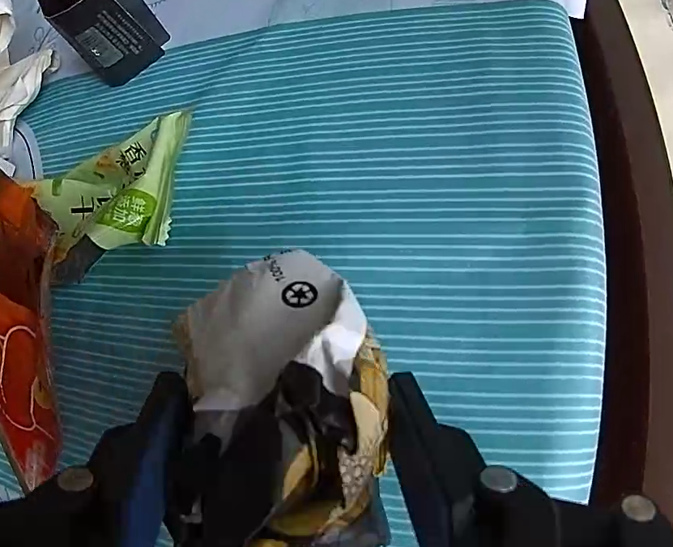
> From the camera's viewpoint, is the point at column 455, row 231 closer in than the point at column 78, row 285? Return JSON.
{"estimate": true}
> Which of these is closer to the viewer: the point at column 152, row 101 or the striped tablecloth at column 406, row 149? Return JSON.
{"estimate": "striped tablecloth at column 406, row 149"}
